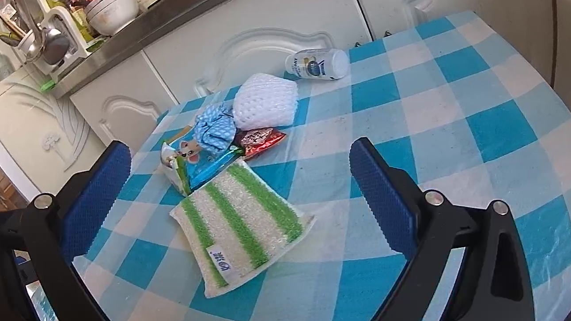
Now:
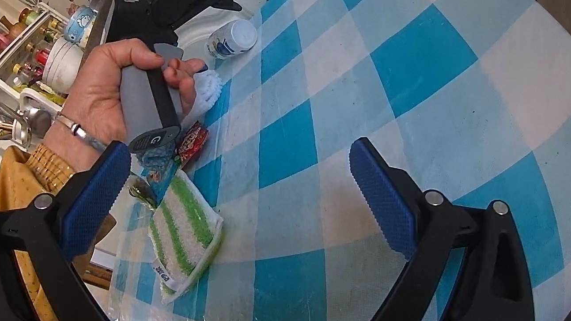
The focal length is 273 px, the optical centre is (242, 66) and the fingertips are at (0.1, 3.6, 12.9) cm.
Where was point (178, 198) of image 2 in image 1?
[242, 186]
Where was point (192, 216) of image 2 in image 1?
[270, 207]
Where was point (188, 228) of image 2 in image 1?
[264, 218]
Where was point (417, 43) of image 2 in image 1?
[501, 120]
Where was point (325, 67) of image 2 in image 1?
[425, 116]
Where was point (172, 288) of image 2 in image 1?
[226, 280]
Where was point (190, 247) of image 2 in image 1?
[269, 238]
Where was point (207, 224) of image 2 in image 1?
[296, 219]
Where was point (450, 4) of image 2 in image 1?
[524, 102]
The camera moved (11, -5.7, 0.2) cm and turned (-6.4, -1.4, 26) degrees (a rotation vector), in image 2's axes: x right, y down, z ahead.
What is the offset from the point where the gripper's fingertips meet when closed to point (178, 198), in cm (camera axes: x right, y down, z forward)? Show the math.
In image 1: (242, 186)
Lens distortion: too large to triangulate
Depth by eye ≈ 23.7 cm
Right of the camera ≈ -6.2 cm
Down from the camera ≈ 12.8 cm
From the fingertips = (right, down, depth) − fingertips = (-6.2, 12.8, 23.7) − (0.1, 3.6, 12.9) = (-6.3, 9.2, 10.8) cm
Would closing now pinch that exact spot? no
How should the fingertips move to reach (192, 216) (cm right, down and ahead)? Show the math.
In image 1: (270, 207)
Lens distortion: too large to triangulate
Depth by eye ≈ 19.8 cm
Right of the camera ≈ -4.2 cm
Down from the camera ≈ 12.4 cm
From the fingertips = (right, down, depth) − fingertips = (-4.2, 12.4, 19.8) − (0.1, 3.6, 12.9) = (-4.3, 8.8, 6.9) cm
Would closing now pinch that exact spot? no
